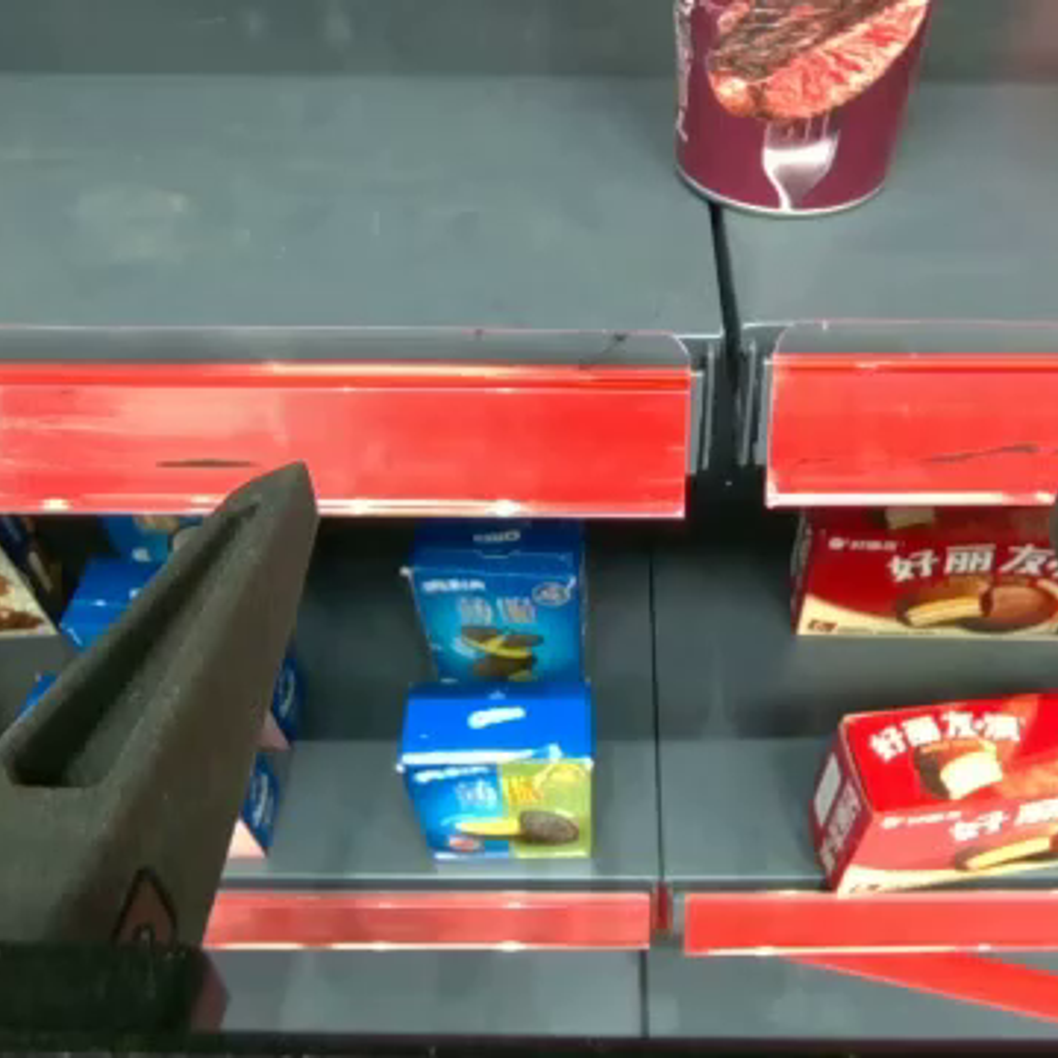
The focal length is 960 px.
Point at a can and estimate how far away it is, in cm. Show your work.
Position in the image: (797, 69)
Opposite edges: (680, 107), (903, 107)
Size in the image = 903 - 680 = 223 px
Physical size: about 5.9 cm
Depth = focal length * physical size / size in the image = 960 * 5.9 / 223 = 25.4 cm
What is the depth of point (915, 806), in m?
0.465
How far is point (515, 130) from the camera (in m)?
0.296
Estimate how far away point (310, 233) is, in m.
0.266
